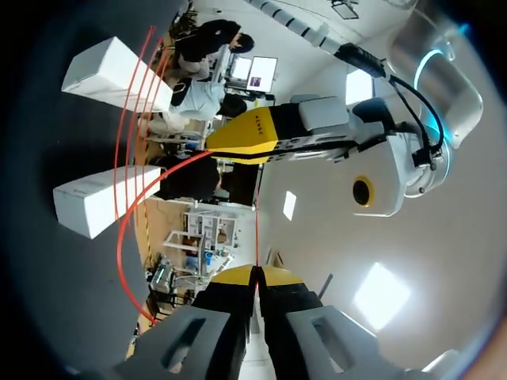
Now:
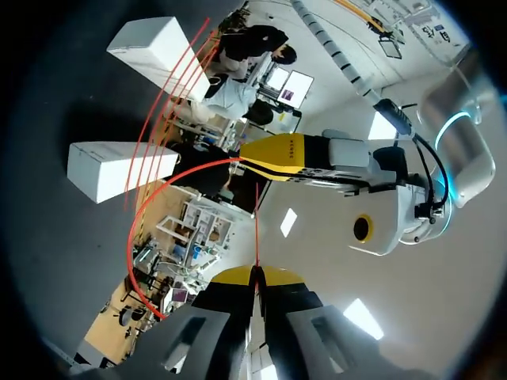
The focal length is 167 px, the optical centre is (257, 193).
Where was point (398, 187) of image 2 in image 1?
[388, 137]
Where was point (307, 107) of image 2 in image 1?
[278, 88]
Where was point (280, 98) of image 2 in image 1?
[249, 87]
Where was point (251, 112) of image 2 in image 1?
[224, 107]
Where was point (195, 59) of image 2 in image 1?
[149, 71]
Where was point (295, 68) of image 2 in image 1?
[255, 53]
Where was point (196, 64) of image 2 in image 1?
[152, 75]
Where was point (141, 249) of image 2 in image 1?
[155, 271]
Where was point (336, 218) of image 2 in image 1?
[334, 189]
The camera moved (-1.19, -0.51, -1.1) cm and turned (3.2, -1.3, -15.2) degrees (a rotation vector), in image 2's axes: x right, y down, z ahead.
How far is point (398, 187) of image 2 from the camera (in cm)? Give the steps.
Match in image 1: (388, 137)
Lens distortion: too large to triangulate
Depth ~ 10.3 cm
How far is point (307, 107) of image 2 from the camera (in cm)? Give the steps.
Match in image 1: (278, 88)
Lens distortion: too large to triangulate
Depth ~ 473.4 cm
